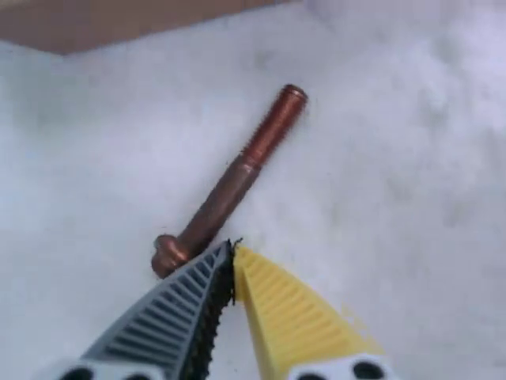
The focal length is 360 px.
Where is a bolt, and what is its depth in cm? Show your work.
Location: (230, 178)
Opposite edges: (156, 273), (305, 94)
Apparent span = √((305 - 156)² + (273 - 94)²) = 233 px
Actual span ≈ 8.8 cm
Distance from the camera = focal length × actual span / apparent span = 360 × 8.8 / 233 = 13.6 cm
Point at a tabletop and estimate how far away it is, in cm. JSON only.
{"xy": [395, 158], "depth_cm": 14.2}
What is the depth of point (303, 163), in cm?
14.1
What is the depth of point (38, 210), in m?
0.142
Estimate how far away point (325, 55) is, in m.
0.137
